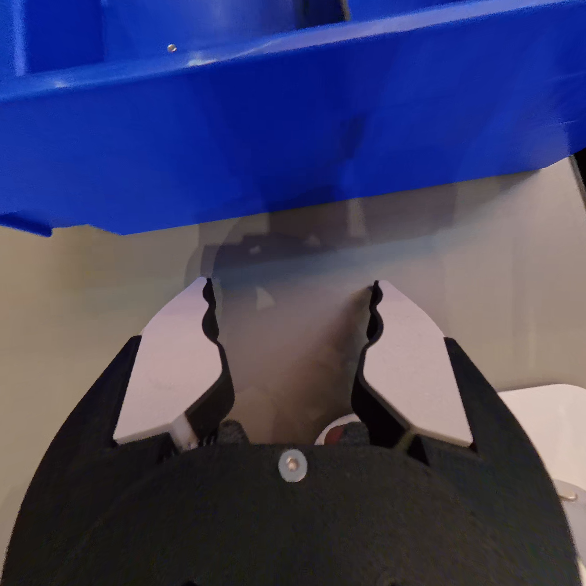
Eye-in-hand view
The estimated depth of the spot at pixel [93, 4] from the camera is 16.1 centimeters.
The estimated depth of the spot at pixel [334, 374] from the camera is 14.1 centimeters.
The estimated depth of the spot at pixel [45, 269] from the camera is 15.2 centimeters.
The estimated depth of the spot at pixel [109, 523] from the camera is 4.2 centimeters.
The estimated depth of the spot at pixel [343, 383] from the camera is 14.0 centimeters.
